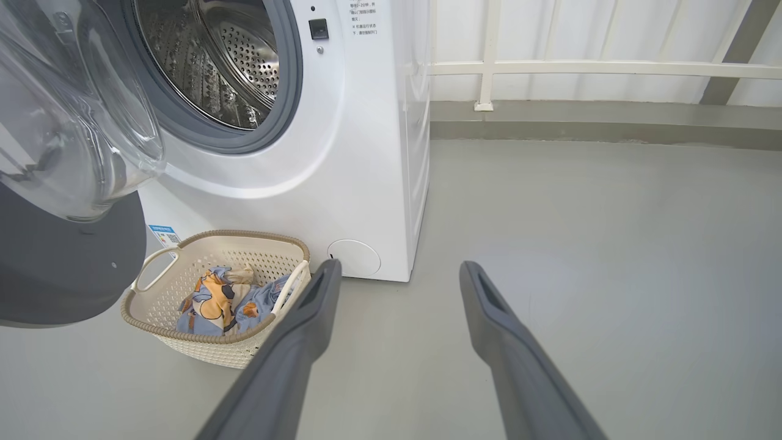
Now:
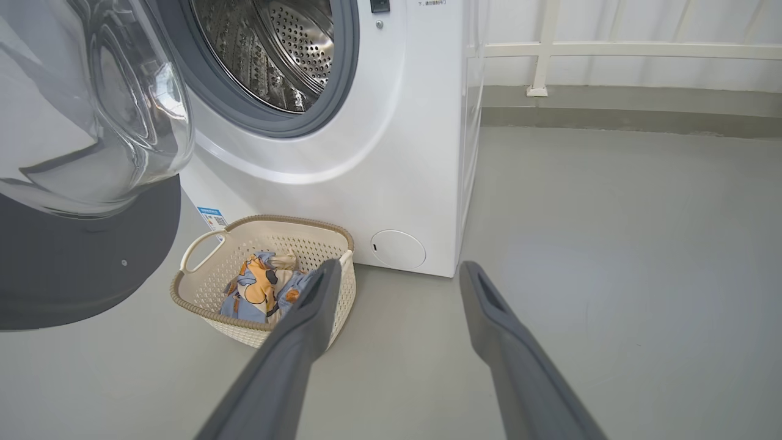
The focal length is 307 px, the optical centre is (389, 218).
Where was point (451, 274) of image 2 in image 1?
[406, 278]
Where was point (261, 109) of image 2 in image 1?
[213, 126]
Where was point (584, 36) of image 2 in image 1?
[523, 56]
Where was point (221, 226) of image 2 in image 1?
[174, 243]
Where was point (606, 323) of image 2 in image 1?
[547, 314]
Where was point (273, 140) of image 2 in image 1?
[226, 157]
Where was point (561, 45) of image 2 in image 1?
[503, 64]
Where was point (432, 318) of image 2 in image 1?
[389, 322]
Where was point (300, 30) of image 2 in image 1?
[252, 49]
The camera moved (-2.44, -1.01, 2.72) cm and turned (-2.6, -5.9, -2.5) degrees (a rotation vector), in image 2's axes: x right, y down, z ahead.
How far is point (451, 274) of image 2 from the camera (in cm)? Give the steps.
Match in image 1: (406, 278)
Lens distortion: small
Corrected for the turn = (406, 278) rotated by (2.6, 5.9, 2.5) degrees = (435, 266)
Shift in x = 435 - 451 = -16 px
Pixels from centre = 435 - 389 = 46 px
Depth = (focal length × move right - pixels from centre × move ahead) / shift = (307 × (-2.44) - 46 × 2.72) / (-16) = (-749.08 - 125.12) / (-16) = -874.2 / (-16) = 54.6 cm
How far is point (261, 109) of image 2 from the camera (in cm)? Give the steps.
Match in image 1: (213, 126)
Lens distortion: small
Corrected for the turn = (213, 126) rotated by (2.6, 5.9, 2.5) degrees = (255, 109)
Shift in x = 255 - 261 = -6 px, too small to triangulate
Depth by eye ≈ 50.6 cm
